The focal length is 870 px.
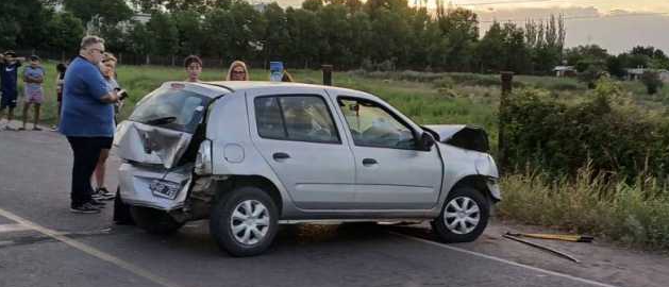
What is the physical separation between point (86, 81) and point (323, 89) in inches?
106

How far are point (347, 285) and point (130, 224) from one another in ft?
9.58

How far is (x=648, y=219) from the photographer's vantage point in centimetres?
993

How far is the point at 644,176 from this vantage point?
505 inches

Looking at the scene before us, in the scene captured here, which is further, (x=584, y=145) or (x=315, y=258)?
(x=584, y=145)

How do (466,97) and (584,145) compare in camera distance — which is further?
(466,97)

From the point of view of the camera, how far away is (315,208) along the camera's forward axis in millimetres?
8054

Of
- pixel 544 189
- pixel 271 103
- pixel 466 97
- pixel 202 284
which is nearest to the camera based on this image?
pixel 202 284

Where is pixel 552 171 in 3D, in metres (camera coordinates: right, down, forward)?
(3.39, 0.44, 14.03)

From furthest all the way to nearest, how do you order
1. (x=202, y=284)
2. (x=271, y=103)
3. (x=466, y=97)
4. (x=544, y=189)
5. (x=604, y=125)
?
1. (x=466, y=97)
2. (x=604, y=125)
3. (x=544, y=189)
4. (x=271, y=103)
5. (x=202, y=284)

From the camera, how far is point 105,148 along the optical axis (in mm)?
9804

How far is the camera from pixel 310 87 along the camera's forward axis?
327 inches

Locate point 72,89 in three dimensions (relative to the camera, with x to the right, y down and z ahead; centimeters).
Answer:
(-284, -58, 925)

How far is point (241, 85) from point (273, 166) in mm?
894

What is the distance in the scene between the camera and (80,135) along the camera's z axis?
30.3 feet

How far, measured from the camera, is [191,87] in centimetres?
824

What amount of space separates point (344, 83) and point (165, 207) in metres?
51.1

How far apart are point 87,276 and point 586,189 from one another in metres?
6.75

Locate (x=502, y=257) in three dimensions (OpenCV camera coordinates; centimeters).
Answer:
(158, 108, 849)

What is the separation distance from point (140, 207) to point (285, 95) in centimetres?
182

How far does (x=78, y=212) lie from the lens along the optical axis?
936 centimetres

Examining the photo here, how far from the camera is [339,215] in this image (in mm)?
8210
